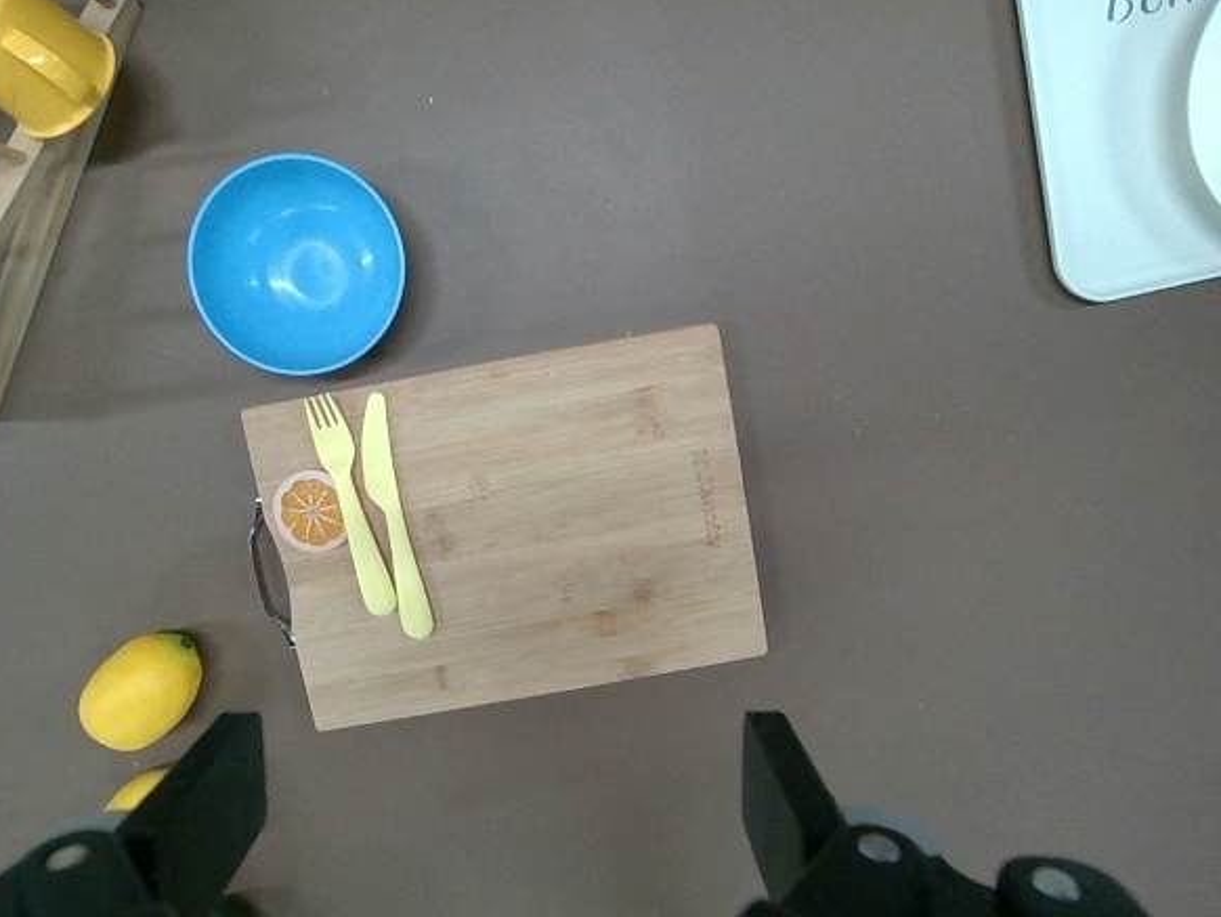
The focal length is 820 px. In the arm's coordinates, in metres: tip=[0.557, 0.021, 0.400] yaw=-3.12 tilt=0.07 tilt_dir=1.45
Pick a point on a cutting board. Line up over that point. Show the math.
Cutting board: pixel (521, 521)
Going straight down, the gripper lands at: (547, 422)
Gap right in the image ≈ -0.019 m
Gap up in the image ≈ -0.069 m
Image right, in the arm's axes = (cos(yaw), sin(yaw)) = (cos(-3.12), sin(-3.12)) = (-1.000, -0.022)
Image up, in the arm's axes = (-sin(yaw), cos(yaw)) = (0.022, -1.000)
Move = gap right · image right + gap up · image up = -0.019 · (-1.000, -0.022) + (-0.069) · (0.022, -1.000) = (0.017, 0.069) m
Target = tip + move = (0.557, 0.021) + (0.017, 0.069) = (0.574, 0.090) m
Length of the move = √(0.017² + 0.069²) = 0.071 m
Lined up already (within 0.02 m)? 0.071 ≥ 0.02, so no
